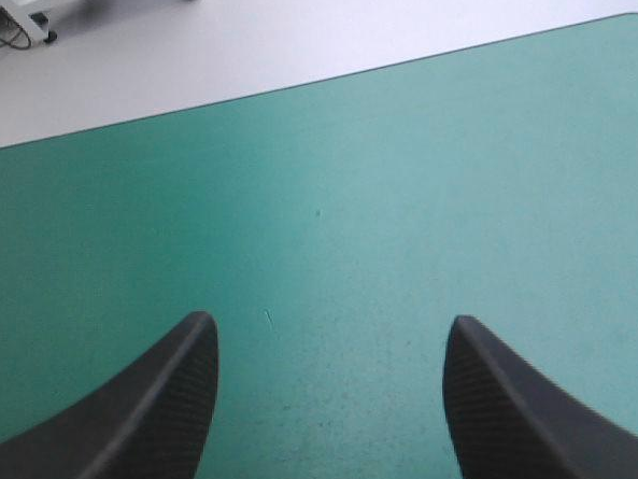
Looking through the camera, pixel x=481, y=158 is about 42.2 cm away.
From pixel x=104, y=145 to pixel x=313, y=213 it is 23.1 cm.
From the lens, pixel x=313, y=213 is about 43.4 cm away.
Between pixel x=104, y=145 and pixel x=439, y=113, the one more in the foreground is pixel x=439, y=113.
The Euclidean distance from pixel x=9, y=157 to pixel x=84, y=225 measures 13.9 cm.
